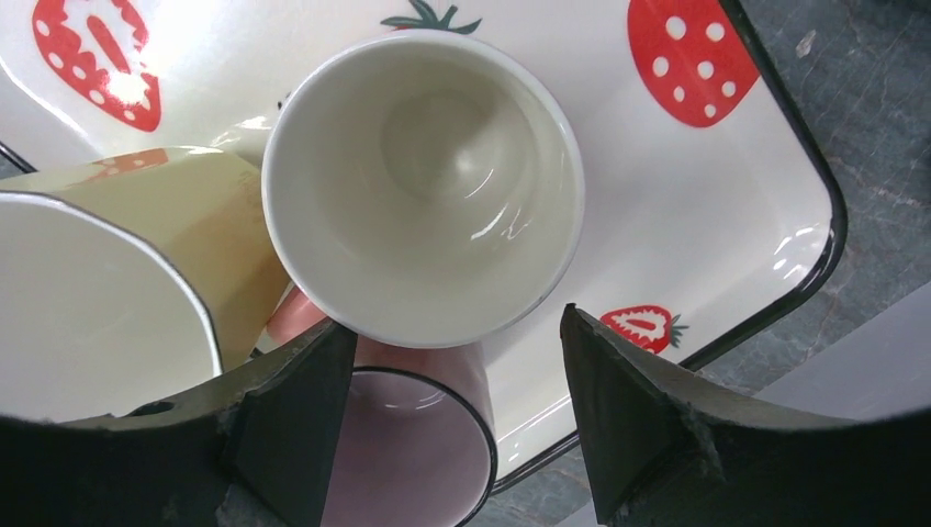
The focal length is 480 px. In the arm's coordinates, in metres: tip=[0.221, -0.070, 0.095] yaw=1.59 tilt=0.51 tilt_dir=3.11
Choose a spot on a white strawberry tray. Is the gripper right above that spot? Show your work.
White strawberry tray: pixel (709, 249)
Where the gripper would land: (454, 233)
Error right in the picture: about 0.126 m
Error up in the picture: about -0.008 m
Picture right, in the arm's axes = (cos(yaw), sin(yaw)) = (cos(1.59), sin(1.59)) = (-0.019, 1.000)
Picture up, in the arm's axes = (-sin(yaw), cos(yaw)) = (-1.000, -0.019)
Move = error right * picture right + error up * picture up = 0.126 * (-0.019, 1.000) + (-0.008) * (-1.000, -0.019) = (0.006, 0.126) m
New position = tip + move = (0.221, -0.070) + (0.006, 0.126) = (0.227, 0.056) m
Length of the move = sqrt(0.006^2 + 0.126^2) = 0.126 m
Lined up (within 0.02 m)? 0.126 >= 0.02, so no
